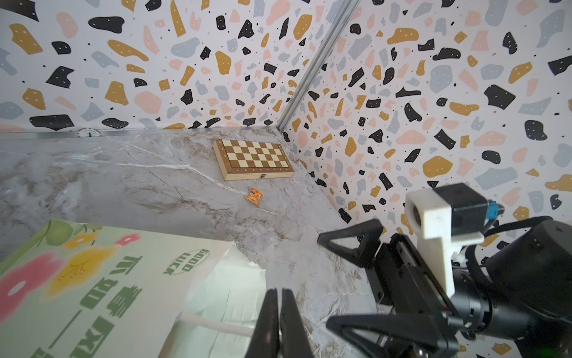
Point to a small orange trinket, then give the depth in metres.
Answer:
(255,196), 0.555 metres

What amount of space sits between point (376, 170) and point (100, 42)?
0.737 meters

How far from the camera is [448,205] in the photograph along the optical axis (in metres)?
0.153

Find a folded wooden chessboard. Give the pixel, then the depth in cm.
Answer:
(253, 158), 60.8 cm

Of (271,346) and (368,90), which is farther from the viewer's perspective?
(368,90)

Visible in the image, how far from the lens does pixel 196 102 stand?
56.7cm

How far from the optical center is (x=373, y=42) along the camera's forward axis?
1.967ft

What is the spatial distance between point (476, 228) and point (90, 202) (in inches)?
21.39

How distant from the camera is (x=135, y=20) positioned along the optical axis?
0.367 meters

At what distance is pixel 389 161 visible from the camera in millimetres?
643

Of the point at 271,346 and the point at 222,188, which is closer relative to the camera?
the point at 271,346

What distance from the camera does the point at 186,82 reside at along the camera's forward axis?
1.665 ft

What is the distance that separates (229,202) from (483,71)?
0.682 meters

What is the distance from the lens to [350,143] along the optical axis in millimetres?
710

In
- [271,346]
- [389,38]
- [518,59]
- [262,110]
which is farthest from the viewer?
[262,110]

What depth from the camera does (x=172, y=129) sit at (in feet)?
1.905

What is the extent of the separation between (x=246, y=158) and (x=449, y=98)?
0.563m

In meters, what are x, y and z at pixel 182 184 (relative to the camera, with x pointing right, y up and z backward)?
(-0.237, 0.011, -0.475)

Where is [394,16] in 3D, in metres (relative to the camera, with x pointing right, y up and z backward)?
(0.310, 0.445, -0.555)
